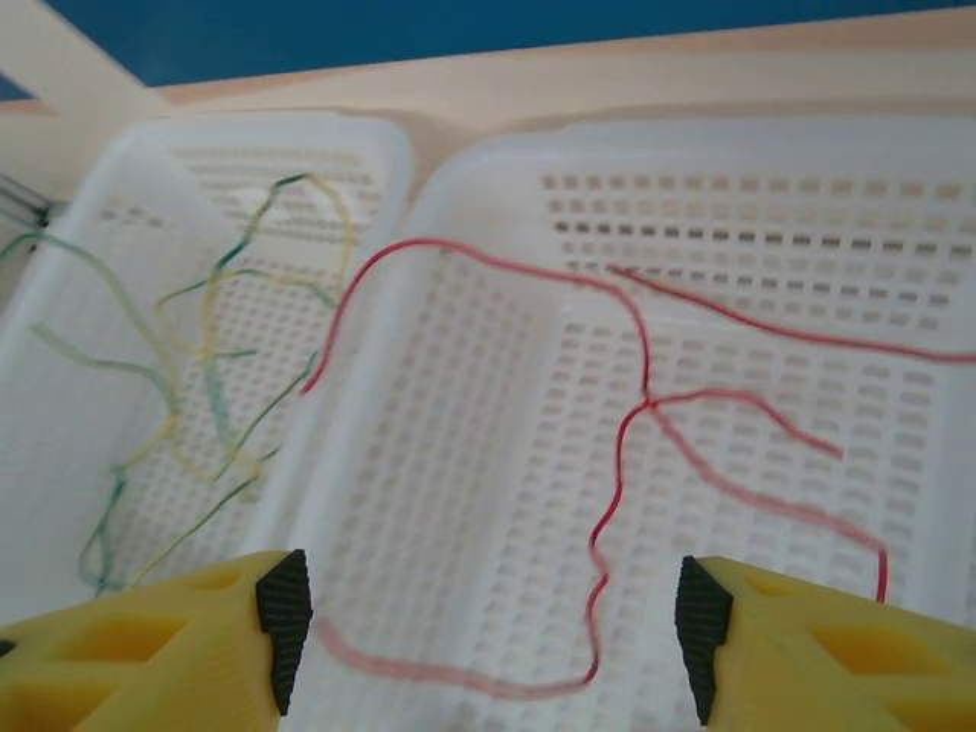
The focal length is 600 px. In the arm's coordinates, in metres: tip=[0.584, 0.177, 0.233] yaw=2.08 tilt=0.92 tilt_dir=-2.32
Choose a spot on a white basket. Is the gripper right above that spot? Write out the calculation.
White basket: pixel (462, 481)
Where the gripper would land: (659, 600)
Error right in the image: about -0.087 m
Error up in the image: about 0.056 m
Image right, in the arm's axes = (cos(yaw), sin(yaw)) = (cos(2.08), sin(2.08)) = (-0.487, 0.873)
Image up, in the arm's axes = (-sin(yaw), cos(yaw)) = (-0.873, -0.487)
Move = error right * image right + error up * image up = -0.087 * (-0.487, 0.873) + 0.056 * (-0.873, -0.487) = (-0.007, -0.103) m
Target = tip + move = (0.584, 0.177) + (-0.007, -0.103) = (0.577, 0.074) m
Length of the move = sqrt((-0.007)^2 + (-0.103)^2) = 0.103 m
Lined up (within 0.02 m)? 0.103 >= 0.02, so no
